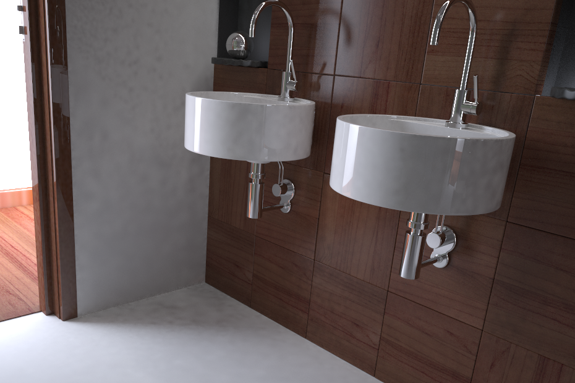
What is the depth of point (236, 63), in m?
2.066
